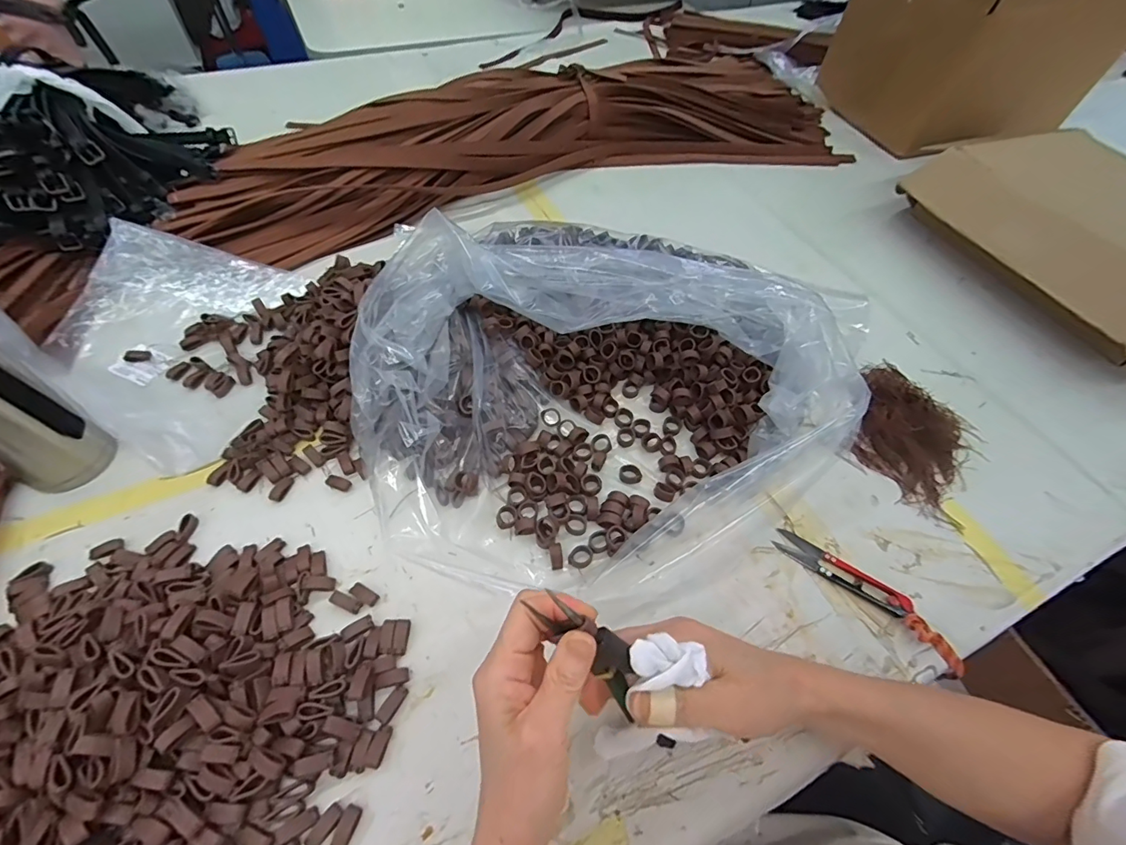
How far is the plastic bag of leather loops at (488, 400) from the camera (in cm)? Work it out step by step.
Edges: (350, 410), (865, 407)
Physical span ≈ 44.8 cm
Apparent span = √((865 - 350)² + (410 - 407)²) = 515 px
Focal length ≈ 480 px
Depth = focal length × physical span / apparent span = 480 × 44.8 / 515 = 41.8 cm
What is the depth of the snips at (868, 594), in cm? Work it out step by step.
Edges: (780, 527), (963, 661)
Physical span ≈ 17.9 cm
Apparent span = √((963 - 780)² + (661 - 527)²) = 227 px
Depth = focal length × physical span / apparent span = 480 × 17.9 / 227 = 37.9 cm
